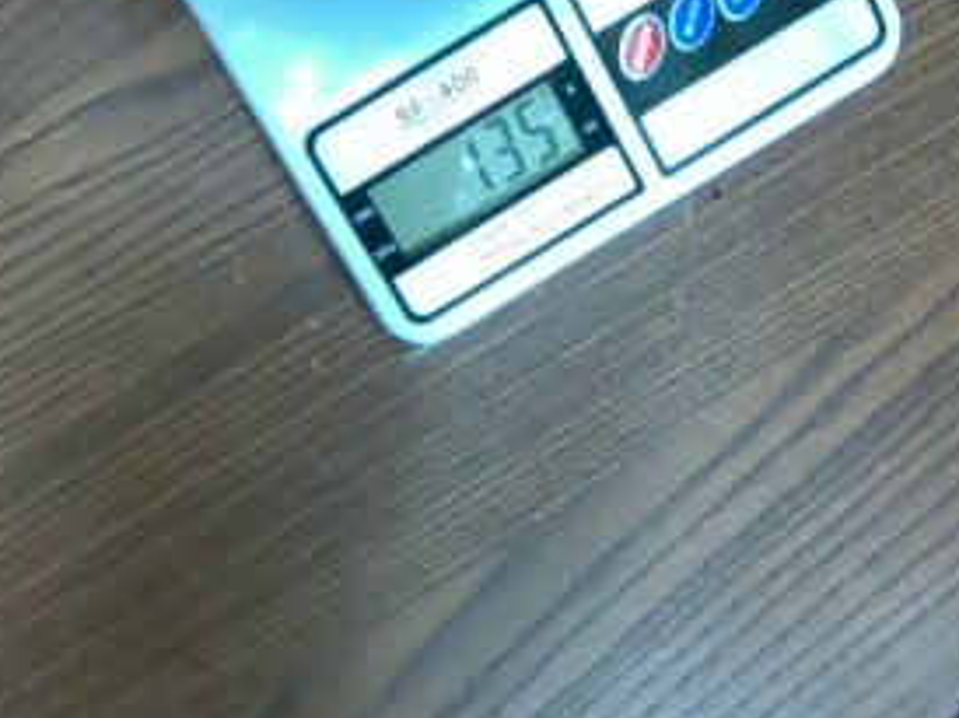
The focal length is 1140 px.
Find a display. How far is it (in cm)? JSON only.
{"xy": [512, 148], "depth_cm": 28.5}
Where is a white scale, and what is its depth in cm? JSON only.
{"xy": [512, 78], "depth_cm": 28.0}
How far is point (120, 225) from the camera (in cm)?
29.7
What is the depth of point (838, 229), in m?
0.310
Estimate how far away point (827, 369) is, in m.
0.314
